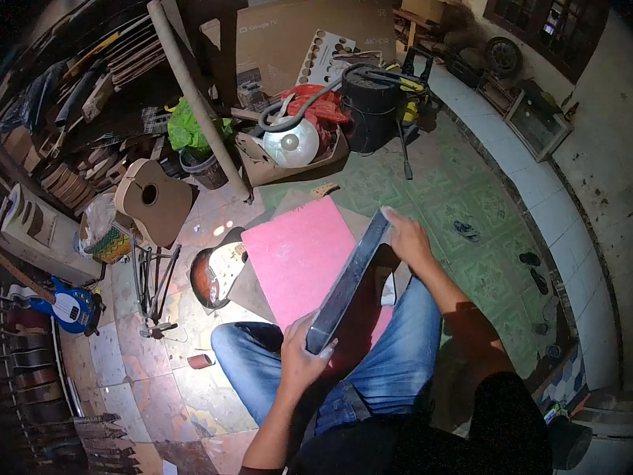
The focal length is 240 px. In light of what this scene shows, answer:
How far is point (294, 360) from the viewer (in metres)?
0.375

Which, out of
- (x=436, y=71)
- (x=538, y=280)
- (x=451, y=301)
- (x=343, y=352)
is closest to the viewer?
(x=451, y=301)

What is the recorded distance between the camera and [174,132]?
955 millimetres

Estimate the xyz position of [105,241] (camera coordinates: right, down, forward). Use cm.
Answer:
(-120.8, 0.7, 99.3)

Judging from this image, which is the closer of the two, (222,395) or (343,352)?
(343,352)

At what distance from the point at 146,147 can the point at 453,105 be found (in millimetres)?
2228

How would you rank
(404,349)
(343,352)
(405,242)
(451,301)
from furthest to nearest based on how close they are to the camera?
(343,352) → (404,349) → (405,242) → (451,301)

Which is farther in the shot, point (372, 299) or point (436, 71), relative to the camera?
point (436, 71)

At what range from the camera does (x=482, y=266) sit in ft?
3.692

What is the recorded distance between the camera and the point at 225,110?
1.264 m

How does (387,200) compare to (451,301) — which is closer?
(451,301)

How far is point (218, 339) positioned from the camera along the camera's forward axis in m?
0.576

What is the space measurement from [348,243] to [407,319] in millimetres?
307

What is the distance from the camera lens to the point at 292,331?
41.2 centimetres

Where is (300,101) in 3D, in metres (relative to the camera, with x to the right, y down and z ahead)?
(-0.095, -0.758, 1.198)

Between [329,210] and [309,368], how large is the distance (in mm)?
548

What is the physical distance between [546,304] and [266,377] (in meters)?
1.657

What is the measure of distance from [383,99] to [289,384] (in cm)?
129.0

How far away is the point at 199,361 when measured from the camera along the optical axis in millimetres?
960

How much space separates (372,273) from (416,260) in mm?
279

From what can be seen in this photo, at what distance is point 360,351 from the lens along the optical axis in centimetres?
63.4

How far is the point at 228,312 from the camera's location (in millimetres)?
1096

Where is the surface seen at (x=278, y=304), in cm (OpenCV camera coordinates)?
(-11.4, 20.0, 70.4)
